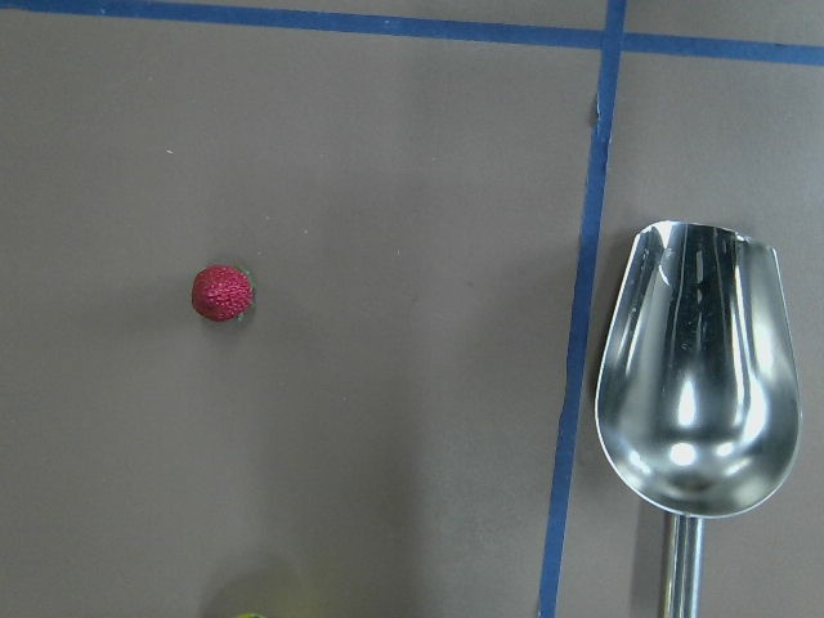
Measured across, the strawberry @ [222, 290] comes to 31 mm.
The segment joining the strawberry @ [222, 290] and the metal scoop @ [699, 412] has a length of 258 mm.
